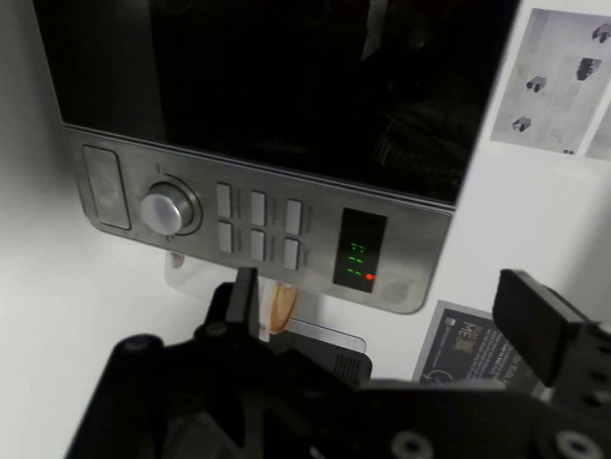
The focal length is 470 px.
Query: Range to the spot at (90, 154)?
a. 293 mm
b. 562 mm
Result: a
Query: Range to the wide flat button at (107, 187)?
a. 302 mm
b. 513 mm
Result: a
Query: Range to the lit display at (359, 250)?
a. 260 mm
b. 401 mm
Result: a
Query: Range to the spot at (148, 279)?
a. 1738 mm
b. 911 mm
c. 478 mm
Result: c
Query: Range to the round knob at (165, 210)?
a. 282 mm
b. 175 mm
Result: a
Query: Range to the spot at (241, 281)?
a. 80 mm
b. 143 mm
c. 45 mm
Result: b
